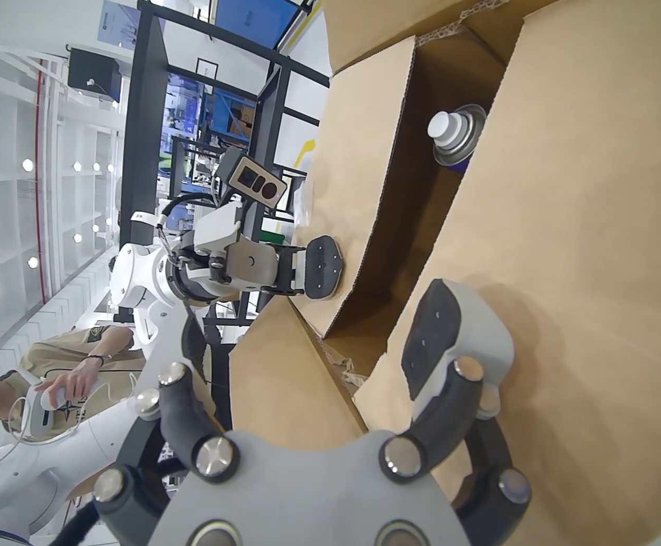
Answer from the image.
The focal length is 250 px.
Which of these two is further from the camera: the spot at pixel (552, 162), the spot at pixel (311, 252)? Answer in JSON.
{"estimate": "spot at pixel (311, 252)"}

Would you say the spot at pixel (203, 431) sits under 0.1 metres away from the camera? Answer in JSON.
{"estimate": true}

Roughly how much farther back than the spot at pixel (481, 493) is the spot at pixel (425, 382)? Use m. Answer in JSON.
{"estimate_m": 0.023}

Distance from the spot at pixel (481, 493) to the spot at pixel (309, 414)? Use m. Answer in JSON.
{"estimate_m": 0.146}

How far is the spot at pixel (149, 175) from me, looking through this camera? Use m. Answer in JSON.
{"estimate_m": 0.743}

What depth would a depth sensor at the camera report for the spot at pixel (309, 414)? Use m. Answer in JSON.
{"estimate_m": 0.187}

